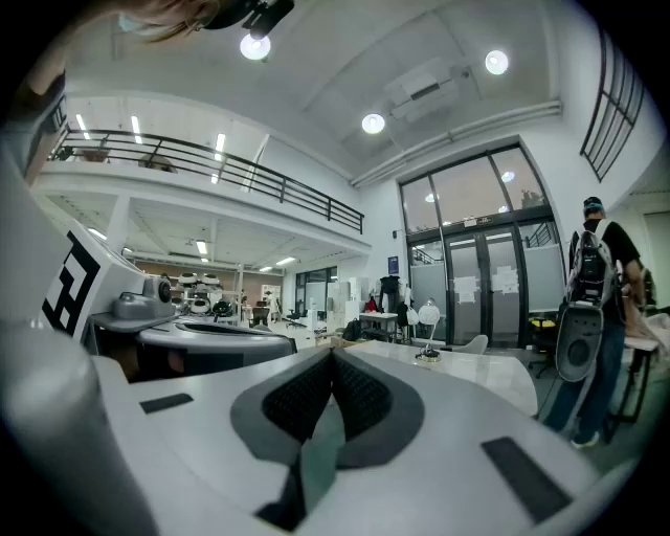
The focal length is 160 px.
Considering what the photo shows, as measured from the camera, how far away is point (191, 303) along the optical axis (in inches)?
69.54

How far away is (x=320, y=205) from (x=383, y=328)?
3.02 m

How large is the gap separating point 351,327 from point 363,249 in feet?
6.97

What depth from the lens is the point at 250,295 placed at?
520.3 centimetres

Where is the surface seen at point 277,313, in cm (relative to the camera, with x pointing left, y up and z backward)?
(211.3, -153.1, -557.9)

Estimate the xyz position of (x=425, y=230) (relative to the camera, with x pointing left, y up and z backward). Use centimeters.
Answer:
(-219.9, 100.9, -346.8)

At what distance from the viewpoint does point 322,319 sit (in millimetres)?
5188

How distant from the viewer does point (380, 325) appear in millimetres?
3059

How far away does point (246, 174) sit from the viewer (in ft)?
7.96

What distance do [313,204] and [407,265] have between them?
2.62 metres

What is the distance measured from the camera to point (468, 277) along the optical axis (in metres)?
2.73

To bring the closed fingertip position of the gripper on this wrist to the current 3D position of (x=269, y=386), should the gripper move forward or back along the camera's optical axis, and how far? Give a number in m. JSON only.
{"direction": "back", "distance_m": 0.047}

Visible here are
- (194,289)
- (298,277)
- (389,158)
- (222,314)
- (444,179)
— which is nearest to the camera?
(194,289)

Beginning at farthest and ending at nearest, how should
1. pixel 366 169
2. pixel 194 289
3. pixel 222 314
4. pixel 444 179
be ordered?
pixel 366 169, pixel 444 179, pixel 222 314, pixel 194 289

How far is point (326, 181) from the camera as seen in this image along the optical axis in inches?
146.29

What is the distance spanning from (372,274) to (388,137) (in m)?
3.68

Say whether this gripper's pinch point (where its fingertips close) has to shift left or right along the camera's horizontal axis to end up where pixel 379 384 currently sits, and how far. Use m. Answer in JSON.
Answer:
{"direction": "right", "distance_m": 0.028}

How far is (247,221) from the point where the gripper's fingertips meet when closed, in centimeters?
272.2

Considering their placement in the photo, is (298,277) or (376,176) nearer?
(376,176)

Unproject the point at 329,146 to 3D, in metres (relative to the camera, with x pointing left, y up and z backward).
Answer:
(0.150, 3.323, -3.505)

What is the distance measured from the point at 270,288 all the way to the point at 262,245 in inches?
82.33

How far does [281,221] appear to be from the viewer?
8.693 feet

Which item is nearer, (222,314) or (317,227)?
(222,314)

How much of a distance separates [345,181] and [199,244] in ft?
13.81

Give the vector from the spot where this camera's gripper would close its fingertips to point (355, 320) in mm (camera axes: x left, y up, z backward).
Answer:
(-392, -863, -2784)

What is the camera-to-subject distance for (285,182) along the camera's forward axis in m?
2.90
